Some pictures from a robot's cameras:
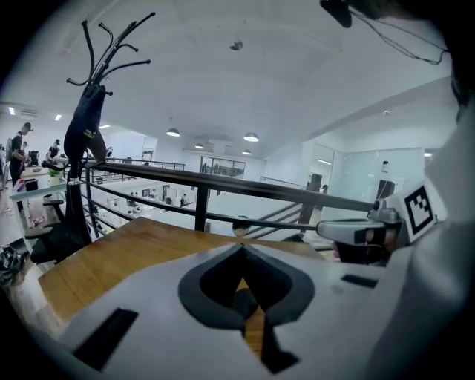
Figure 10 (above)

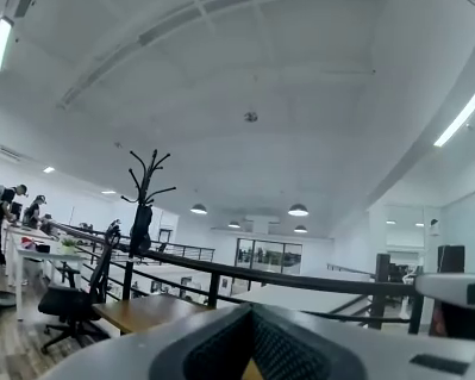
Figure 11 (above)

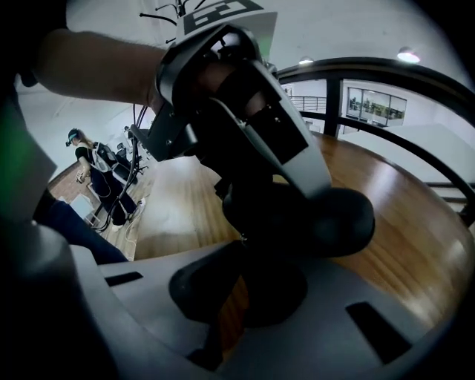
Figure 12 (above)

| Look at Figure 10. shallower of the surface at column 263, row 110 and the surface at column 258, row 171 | The surface at column 263, row 110. |
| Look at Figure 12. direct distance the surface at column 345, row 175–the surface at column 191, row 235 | 0.29 m. |
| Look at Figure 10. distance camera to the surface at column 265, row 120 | 4.01 m. |
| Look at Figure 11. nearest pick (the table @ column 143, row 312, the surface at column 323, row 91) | The table @ column 143, row 312. |
